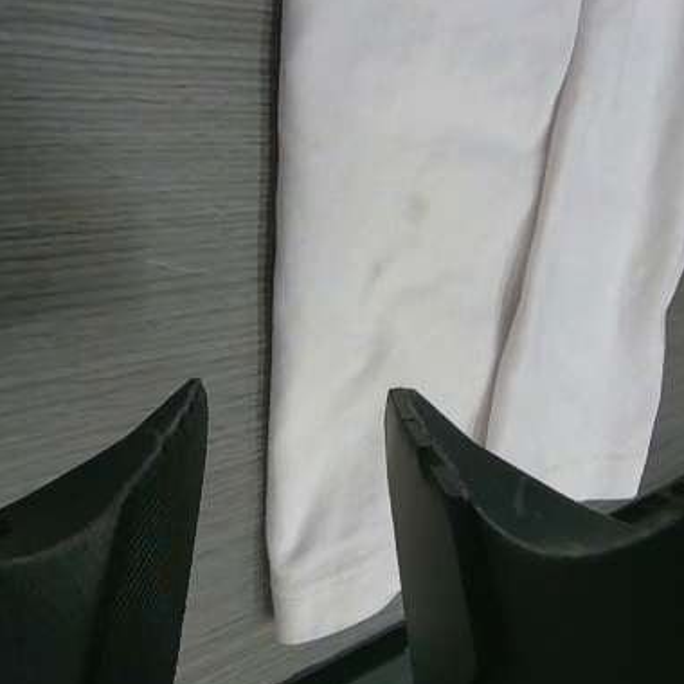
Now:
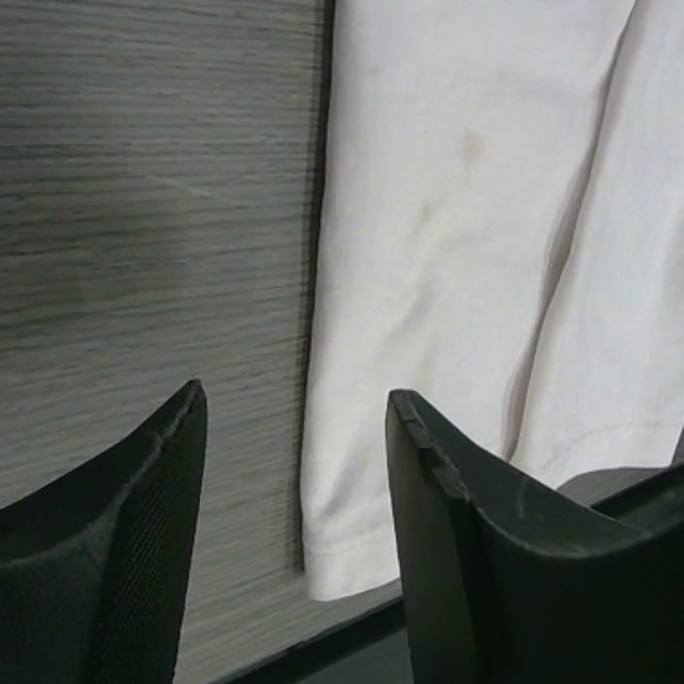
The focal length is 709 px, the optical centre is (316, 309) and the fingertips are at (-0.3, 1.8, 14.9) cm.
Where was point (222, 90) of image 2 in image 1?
[173, 169]
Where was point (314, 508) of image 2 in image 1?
[280, 554]
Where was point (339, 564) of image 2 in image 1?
[307, 607]
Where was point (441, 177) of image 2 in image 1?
[390, 235]
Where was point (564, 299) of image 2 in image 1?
[518, 343]
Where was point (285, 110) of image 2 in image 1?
[235, 183]
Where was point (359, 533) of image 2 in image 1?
[325, 576]
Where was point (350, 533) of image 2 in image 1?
[316, 577]
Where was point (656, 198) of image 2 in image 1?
[604, 241]
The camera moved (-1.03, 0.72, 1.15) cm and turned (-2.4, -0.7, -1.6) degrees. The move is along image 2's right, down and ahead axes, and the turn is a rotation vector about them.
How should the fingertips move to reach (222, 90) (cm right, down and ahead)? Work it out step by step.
In image 1: (173, 169)
Lens distortion: small
With the camera's turn undone = (173, 169) rotated by (2.4, 0.7, 1.6) degrees = (185, 134)
Disparity in y = 134 − 90 = 44 px
Pixels from centre = 134 − 309 = -175 px
Depth = (focal length × move down − pixels from centre × move ahead) / disparity = (709 × 0.72 − (-175) × 1.15) / 44 = (510.48 − (-201.25)) / 44 = 711.73 / 44 = 16.2 cm
Right of the camera = (x − centre x) × depth / focal length = (222 − 316) × 16.2 / 709 = -2.1 cm
Down from the camera = (y − centre y) × depth / focal length = (90 − 309) × 16.2 / 709 = -5.0 cm
Offset = (right, down, depth) − fingertips = (-2.1, -5.0, 16.2) − (-0.3, 1.8, 14.9) = (-1.8, -6.8, 1.3) cm
Between the fingers? no
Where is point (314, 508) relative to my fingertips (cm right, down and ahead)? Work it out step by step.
In image 1: (280, 554)
Lens distortion: small
With the camera's turn undone = (280, 554) rotated by (2.4, 0.7, 1.6) degrees = (283, 520)
Disparity in x = 283 − 314 = -31 px
Pixels from centre = 283 − 316 = -33 px
Depth = (focal length × move right − pixels from centre × move ahead) / disparity = (709 × (-1.03) − (-33) × 1.15) / (-31) = (-730.27 − (-37.95)) / (-31) = -692.32 / (-31) = 22.3 cm
Right of the camera = (x − centre x) × depth / focal length = (314 − 316) × 22.3 / 709 = -0.1 cm
Down from the camera = (y − centre y) × depth / focal length = (508 − 309) × 22.3 / 709 = 6.3 cm
Offset = (right, down, depth) − fingertips = (-0.1, 6.3, 22.3) − (-0.3, 1.8, 14.9) = (0.2, 4.5, 7.4) cm
Between the fingers? no
